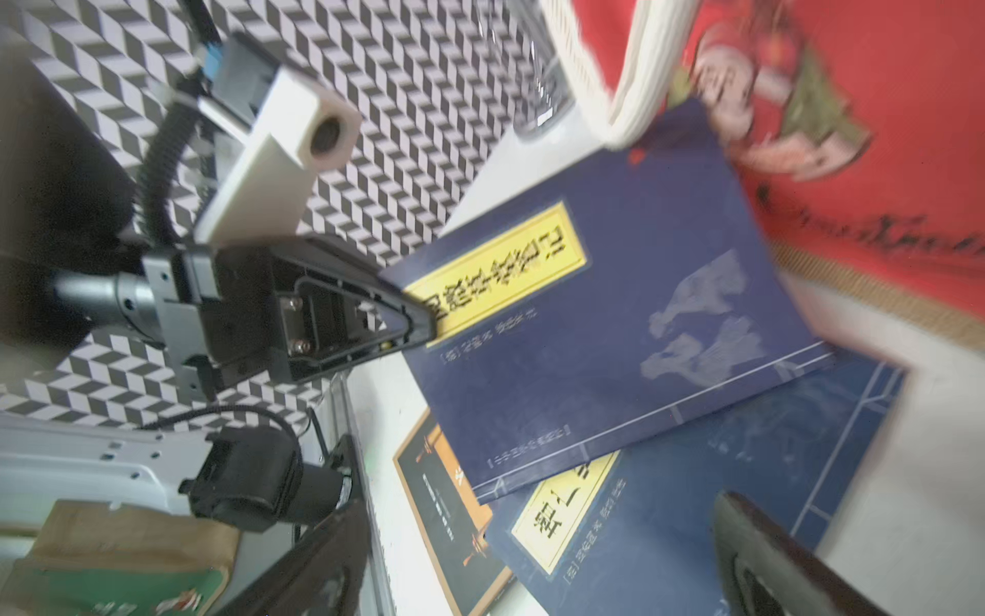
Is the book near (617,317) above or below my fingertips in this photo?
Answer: Above
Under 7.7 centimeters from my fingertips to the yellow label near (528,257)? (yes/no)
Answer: No
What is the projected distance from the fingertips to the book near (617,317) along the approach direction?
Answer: 9.3 centimeters
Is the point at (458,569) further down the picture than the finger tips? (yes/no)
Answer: Yes
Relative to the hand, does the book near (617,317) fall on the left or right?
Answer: Right
